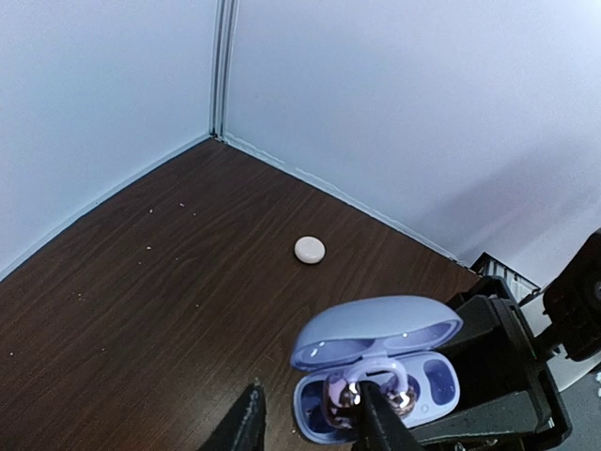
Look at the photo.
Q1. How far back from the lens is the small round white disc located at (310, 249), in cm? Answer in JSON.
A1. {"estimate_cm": 51.0}

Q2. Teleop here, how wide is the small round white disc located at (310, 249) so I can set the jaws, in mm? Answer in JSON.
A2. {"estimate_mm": 51}

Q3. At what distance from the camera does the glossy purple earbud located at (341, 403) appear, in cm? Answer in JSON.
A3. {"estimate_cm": 8.6}

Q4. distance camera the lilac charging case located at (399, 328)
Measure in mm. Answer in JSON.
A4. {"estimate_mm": 96}

